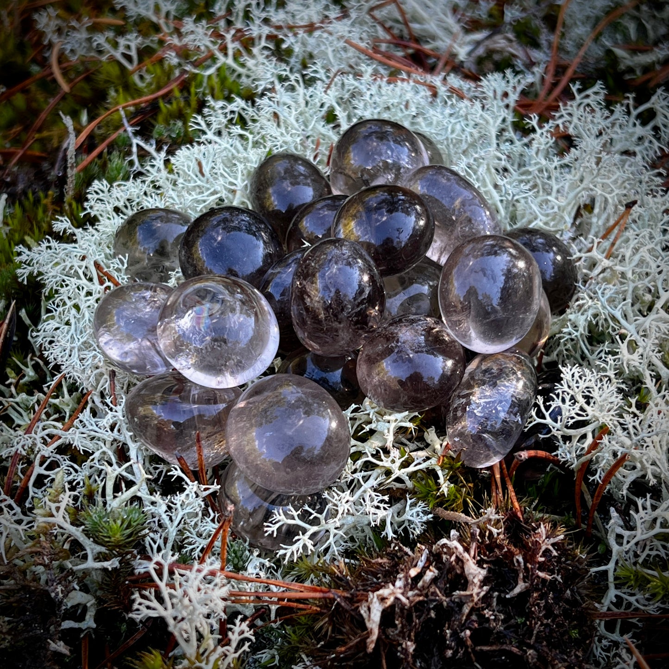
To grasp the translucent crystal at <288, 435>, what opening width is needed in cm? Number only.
2.4
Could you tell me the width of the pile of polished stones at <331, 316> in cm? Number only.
10.6
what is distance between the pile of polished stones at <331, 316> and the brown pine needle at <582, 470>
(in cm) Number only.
6.6
